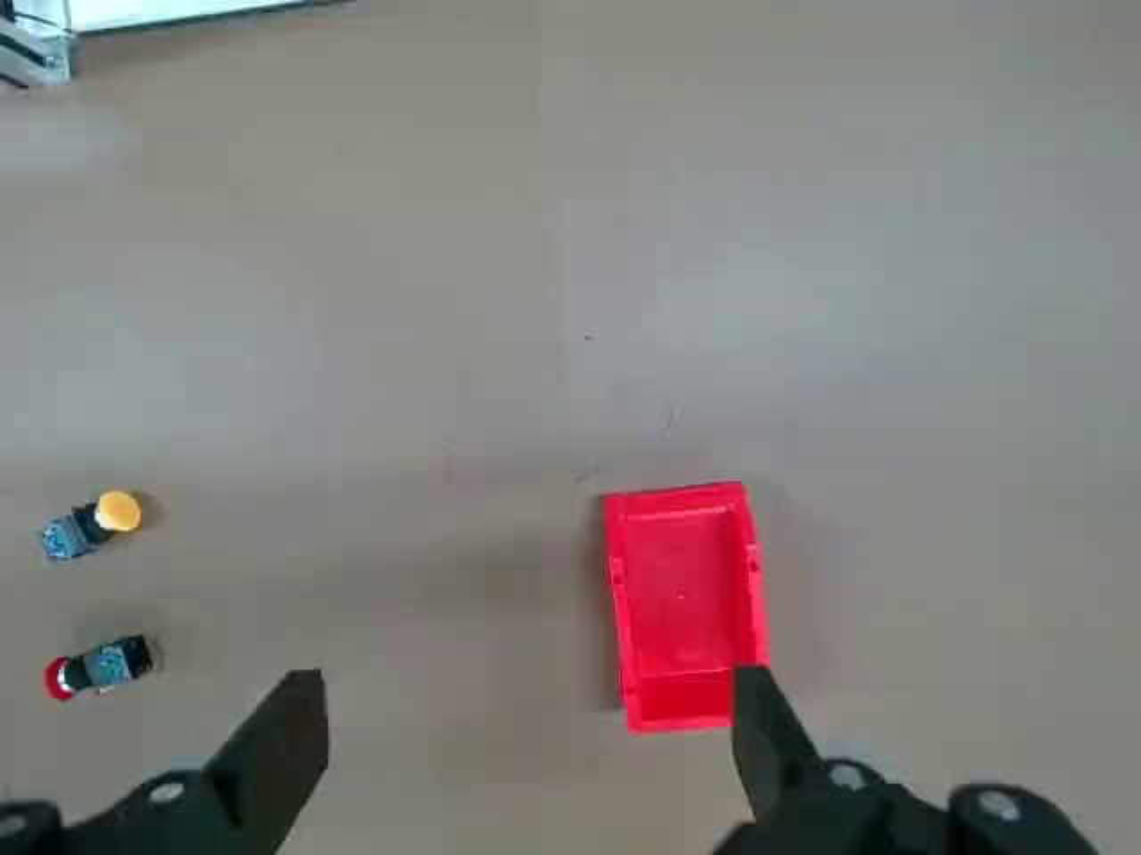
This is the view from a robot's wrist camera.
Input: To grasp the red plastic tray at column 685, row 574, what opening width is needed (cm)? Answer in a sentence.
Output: Width-wise, the red plastic tray at column 685, row 574 comes in at 10.8 cm.
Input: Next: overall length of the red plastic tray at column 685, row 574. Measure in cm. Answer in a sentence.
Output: The maximum extent of the red plastic tray at column 685, row 574 is roughly 18.0 cm.
